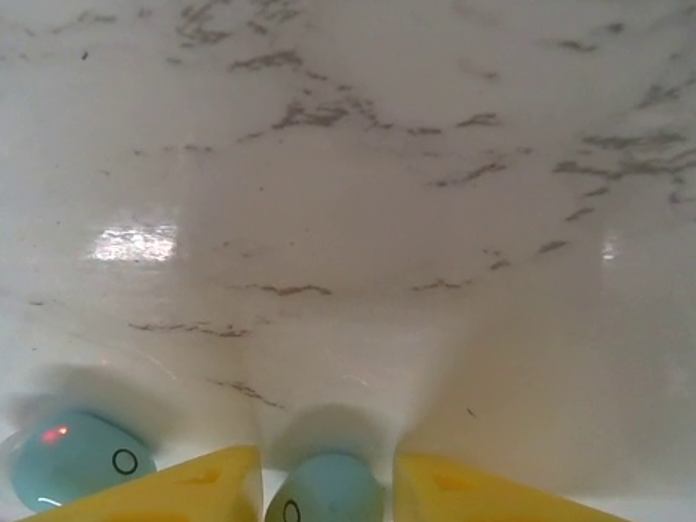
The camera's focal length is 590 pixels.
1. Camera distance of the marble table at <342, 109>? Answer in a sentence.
I'd estimate 6.0 cm.
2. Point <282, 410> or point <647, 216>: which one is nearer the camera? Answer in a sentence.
The closer one is point <647, 216>.
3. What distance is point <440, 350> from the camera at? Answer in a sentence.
Point <440, 350> sits about 7.7 cm away.
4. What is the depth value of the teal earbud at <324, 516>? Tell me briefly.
Maybe 8.2 cm.
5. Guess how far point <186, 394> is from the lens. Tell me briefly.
Close to 8.8 cm.
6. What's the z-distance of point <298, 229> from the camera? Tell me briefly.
About 6.9 cm.
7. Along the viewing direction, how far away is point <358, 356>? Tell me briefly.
Close to 7.9 cm.
